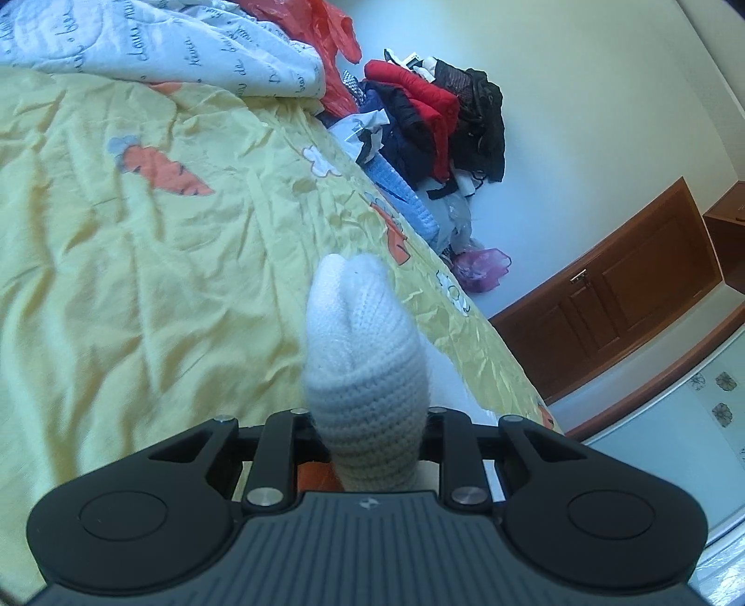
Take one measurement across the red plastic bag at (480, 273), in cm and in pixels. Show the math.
Actual span ≈ 25.9 cm
Endpoints: (480, 249), (481, 292)
Apparent span = sqrt((481 - 480)^2 + (292 - 249)^2) = 43 px
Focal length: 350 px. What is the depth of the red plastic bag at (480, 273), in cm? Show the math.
Depth = focal length * actual span / apparent span = 350 * 25.9 / 43 = 210.8 cm
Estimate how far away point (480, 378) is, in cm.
47.9
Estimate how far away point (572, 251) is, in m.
2.018
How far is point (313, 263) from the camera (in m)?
0.295
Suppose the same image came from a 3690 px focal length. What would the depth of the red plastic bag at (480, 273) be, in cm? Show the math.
Depth = focal length * actual span / apparent span = 3690 * 25.9 / 43 = 2222.6 cm
